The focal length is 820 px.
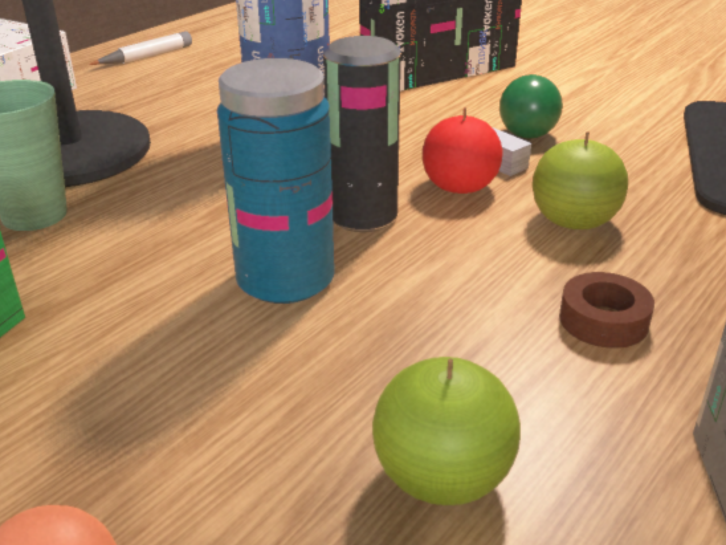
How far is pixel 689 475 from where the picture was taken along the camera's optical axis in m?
0.41

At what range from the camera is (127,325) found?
51.8cm

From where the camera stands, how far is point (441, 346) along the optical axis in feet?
1.64

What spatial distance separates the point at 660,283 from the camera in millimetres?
554

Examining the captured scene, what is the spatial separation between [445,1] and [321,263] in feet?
1.36

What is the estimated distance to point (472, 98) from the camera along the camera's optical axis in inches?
32.79

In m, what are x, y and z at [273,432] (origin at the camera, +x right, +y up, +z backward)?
(-0.048, -0.086, -0.438)

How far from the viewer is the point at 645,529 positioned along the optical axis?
38.3cm

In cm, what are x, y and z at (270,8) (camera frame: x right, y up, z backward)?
(-7.2, 20.7, -64.3)

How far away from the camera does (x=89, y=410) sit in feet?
1.49

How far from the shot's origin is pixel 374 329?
0.51 meters
